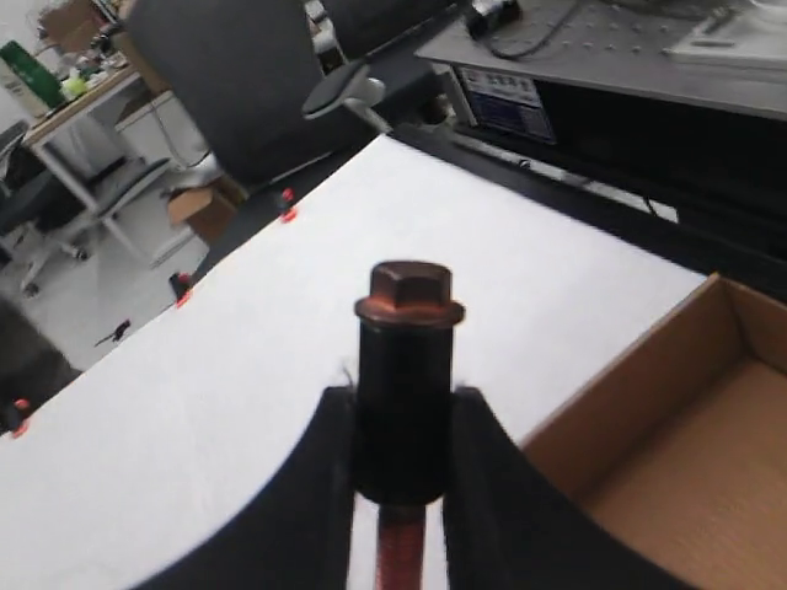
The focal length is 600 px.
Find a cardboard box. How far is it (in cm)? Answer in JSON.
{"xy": [203, 208], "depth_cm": 210.3}
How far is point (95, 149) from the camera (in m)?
2.89
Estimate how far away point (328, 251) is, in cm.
53.3
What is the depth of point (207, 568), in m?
0.06
